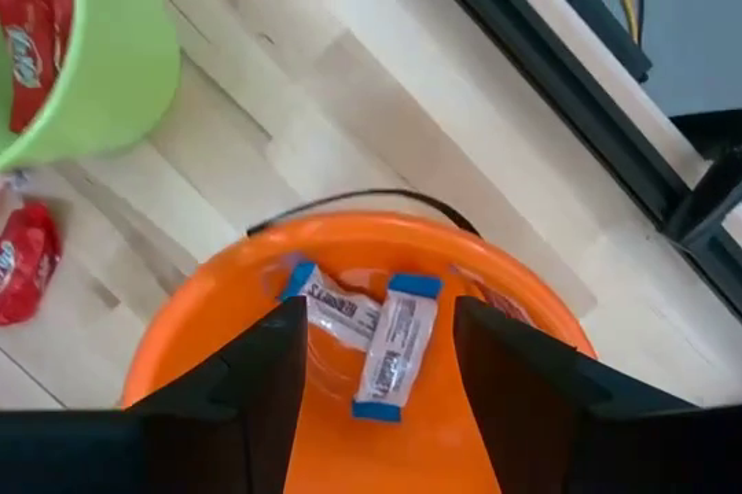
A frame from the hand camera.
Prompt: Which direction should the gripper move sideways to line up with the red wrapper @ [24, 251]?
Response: Left

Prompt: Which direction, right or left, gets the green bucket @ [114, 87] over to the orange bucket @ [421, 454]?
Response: Right

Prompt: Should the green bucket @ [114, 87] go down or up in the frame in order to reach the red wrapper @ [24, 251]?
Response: Down

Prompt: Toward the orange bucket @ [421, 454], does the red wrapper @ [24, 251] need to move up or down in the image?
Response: Down

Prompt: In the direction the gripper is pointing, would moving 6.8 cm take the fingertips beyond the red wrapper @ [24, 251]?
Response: No

